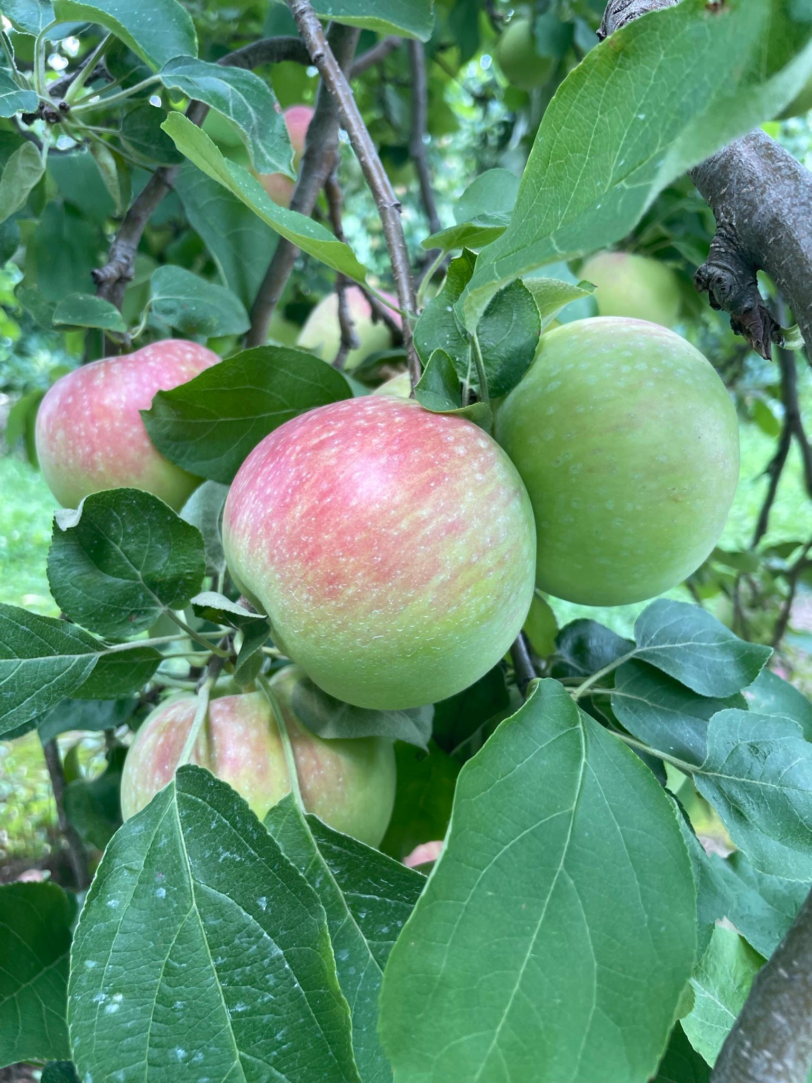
Question: What's the z-distance of the green apple at x=621, y=459 from the camera?
Options: 27.4 cm | 14.5 cm | 7.7 cm | 4.1 cm
Answer: 27.4 cm

Question: What's the z-distance of the apple at x=384, y=549 from the camera?
Options: 11.9 cm | 25.3 cm | 17.3 cm
Answer: 25.3 cm

Question: What's the z-distance of the green leaf at x=237, y=406 from the camera?
Options: 16.3 cm | 31.9 cm | 8.4 cm | 62.4 cm
Answer: 31.9 cm

